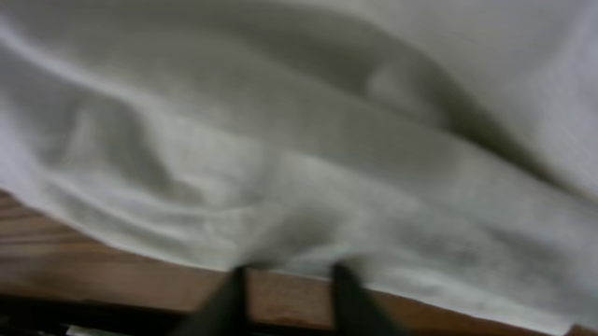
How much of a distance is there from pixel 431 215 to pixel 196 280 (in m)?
0.13

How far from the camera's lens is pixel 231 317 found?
81mm

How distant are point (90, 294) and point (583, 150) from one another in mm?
303

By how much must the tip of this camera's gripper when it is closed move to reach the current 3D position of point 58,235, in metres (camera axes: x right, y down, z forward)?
(-0.113, -0.002, 0.048)

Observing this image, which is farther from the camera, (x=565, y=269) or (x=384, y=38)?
(x=565, y=269)

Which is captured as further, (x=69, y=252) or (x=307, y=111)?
(x=69, y=252)

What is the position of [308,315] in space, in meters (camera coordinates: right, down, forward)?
(0.007, 0.077, 0.156)

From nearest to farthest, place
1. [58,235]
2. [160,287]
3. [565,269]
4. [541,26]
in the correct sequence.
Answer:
[541,26], [565,269], [58,235], [160,287]

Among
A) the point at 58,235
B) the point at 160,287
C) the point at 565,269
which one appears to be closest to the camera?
the point at 565,269

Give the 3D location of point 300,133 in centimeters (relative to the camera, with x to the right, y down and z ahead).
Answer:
(0.1, -0.6, 5.5)

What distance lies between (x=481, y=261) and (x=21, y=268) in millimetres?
290

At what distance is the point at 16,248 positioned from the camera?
18.0 centimetres

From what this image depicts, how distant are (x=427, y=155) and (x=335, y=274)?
52 mm

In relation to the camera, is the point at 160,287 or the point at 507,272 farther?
the point at 160,287

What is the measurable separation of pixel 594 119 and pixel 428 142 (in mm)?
22

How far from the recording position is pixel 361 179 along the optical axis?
60mm

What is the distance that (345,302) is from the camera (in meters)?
0.09

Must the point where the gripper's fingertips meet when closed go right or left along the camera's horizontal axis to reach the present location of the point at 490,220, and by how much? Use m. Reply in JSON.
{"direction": "right", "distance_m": 0.040}

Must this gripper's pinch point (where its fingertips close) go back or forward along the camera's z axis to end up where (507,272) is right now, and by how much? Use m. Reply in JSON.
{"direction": "back", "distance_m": 0.022}

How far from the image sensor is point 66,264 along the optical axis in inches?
7.23

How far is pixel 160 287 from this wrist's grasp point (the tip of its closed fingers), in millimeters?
119

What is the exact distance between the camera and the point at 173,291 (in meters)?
0.18

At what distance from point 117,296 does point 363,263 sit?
218 millimetres

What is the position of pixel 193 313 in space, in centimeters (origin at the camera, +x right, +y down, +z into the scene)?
(-2.1, 3.0, 6.2)

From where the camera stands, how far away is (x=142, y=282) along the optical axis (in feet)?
0.58

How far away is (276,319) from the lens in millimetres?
176

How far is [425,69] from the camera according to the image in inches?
1.71
